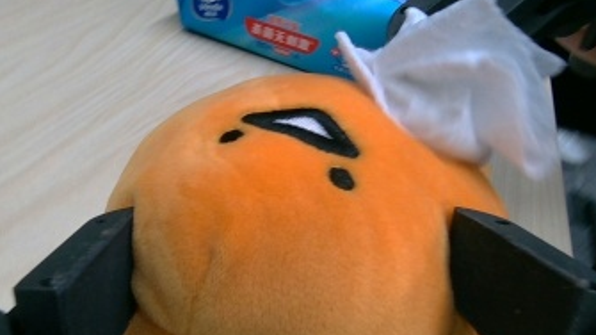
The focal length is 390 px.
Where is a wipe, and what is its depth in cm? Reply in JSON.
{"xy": [458, 75], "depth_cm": 10.0}
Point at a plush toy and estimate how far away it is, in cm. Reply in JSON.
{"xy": [292, 196], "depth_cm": 7.7}
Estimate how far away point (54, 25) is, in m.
0.313
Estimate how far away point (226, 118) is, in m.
0.092
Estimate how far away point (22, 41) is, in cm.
29.1
